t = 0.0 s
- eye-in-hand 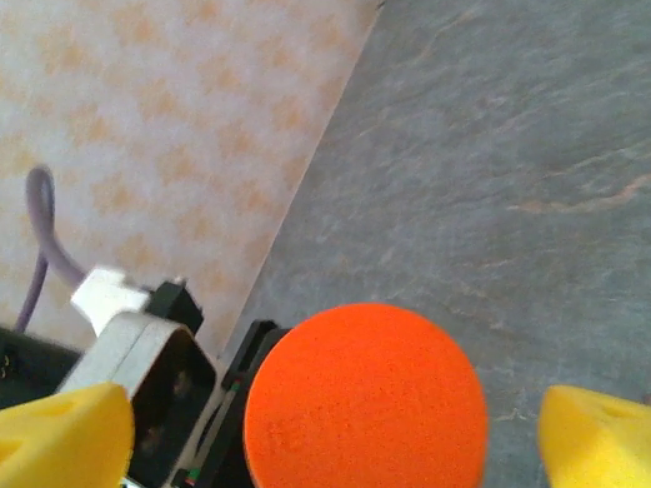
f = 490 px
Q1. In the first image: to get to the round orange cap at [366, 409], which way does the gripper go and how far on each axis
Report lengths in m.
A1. 0.006 metres to the right, then 0.004 metres down, then 0.003 metres forward

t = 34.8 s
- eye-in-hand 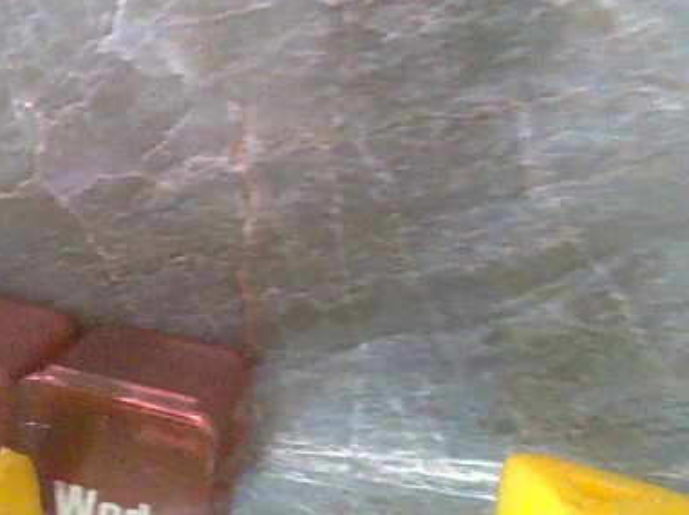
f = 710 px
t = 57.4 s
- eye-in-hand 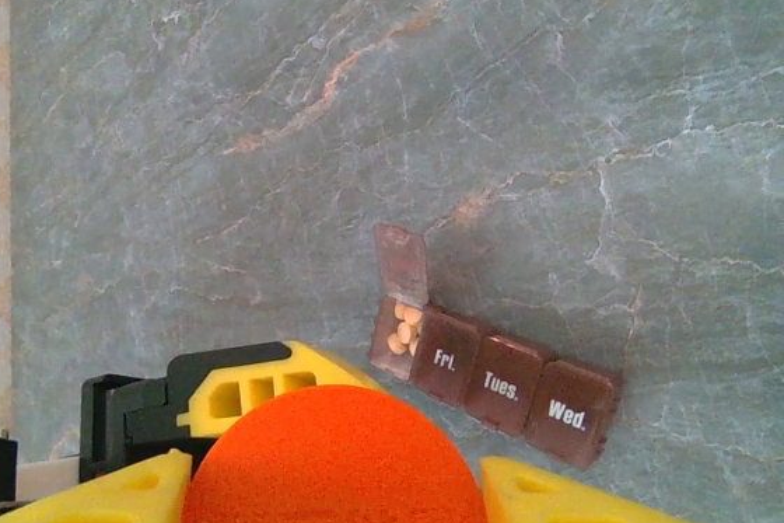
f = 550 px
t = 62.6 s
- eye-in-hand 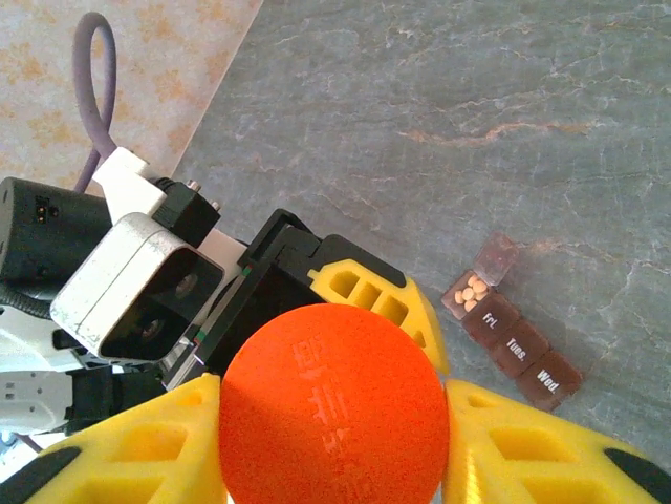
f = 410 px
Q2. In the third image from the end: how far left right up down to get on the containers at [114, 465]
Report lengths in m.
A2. 0.020 metres to the left, then 0.004 metres up

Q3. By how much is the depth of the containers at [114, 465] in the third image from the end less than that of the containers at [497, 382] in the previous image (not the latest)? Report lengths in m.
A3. 0.145 metres

